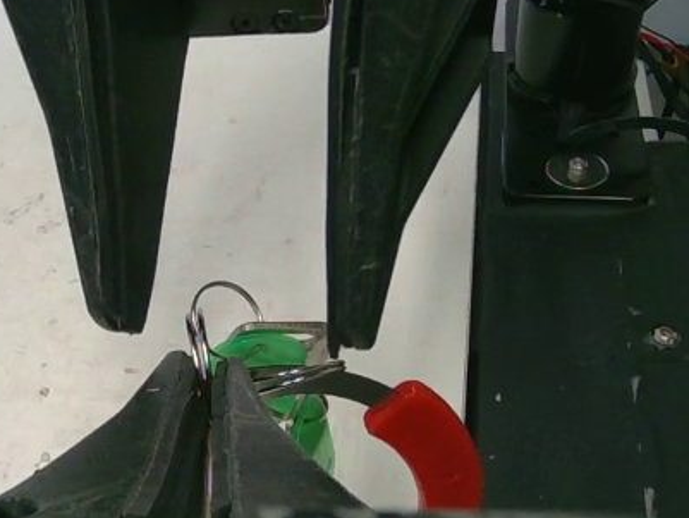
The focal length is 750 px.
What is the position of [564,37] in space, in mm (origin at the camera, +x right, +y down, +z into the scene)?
(110, -113, 405)

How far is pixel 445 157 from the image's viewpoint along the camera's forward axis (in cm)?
43.3

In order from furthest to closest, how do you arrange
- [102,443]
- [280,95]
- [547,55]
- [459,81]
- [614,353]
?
[280,95], [547,55], [614,353], [459,81], [102,443]

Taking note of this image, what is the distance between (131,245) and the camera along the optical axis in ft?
0.446

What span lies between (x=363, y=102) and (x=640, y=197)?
0.306 metres

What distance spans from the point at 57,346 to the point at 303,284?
128mm

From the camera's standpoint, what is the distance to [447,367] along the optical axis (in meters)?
0.336

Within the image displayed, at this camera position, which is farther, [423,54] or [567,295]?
[567,295]

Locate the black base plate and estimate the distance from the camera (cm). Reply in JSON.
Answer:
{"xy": [626, 379], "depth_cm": 32.7}

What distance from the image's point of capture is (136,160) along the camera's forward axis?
13.8 cm

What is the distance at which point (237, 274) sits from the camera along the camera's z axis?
0.383m

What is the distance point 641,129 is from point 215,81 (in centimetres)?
26.4

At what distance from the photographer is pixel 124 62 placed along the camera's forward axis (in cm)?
13.0

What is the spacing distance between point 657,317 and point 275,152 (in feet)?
0.731

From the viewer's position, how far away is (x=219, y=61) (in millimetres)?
525

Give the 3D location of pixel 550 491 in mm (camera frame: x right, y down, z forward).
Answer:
(77, 89, 294)

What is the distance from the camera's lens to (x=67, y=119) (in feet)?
0.408

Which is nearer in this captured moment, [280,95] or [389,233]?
[389,233]
